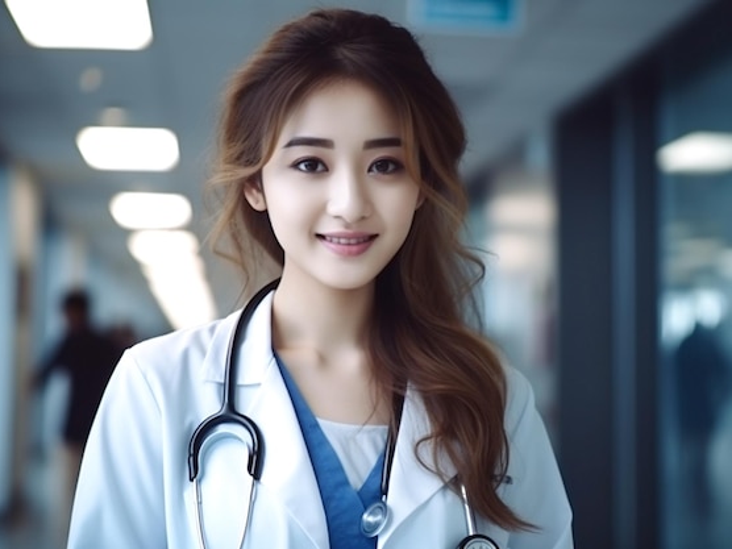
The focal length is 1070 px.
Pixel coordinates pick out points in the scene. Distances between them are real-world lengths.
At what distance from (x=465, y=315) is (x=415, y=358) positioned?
205 mm

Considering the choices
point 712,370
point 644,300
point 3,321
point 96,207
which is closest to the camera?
point 712,370

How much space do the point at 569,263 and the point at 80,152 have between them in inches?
156

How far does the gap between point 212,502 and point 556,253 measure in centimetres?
615

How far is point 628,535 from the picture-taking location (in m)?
6.47

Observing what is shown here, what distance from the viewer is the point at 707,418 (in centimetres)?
524

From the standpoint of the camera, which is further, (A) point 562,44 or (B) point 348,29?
(A) point 562,44

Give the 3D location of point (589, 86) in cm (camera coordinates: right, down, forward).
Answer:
(137, -115, 657)

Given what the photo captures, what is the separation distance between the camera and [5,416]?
8.68 metres

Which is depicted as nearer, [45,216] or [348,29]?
[348,29]

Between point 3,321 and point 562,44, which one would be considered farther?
point 3,321

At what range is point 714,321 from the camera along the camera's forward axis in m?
5.14

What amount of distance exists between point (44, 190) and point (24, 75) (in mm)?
4372

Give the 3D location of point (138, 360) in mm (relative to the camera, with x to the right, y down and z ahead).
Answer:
(-295, 111, 1394)

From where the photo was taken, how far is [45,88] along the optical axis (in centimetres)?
654

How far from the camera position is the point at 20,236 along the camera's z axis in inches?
361

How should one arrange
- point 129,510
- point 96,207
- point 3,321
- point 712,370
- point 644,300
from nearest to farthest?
point 129,510
point 712,370
point 644,300
point 3,321
point 96,207

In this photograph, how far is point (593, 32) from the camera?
212 inches

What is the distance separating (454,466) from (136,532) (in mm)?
425

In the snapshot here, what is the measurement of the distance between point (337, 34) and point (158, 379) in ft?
1.70

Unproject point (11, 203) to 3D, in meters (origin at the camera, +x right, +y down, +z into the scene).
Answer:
(-2.92, -0.59, 8.85)

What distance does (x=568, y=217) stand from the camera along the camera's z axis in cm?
714

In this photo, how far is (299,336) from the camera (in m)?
1.55
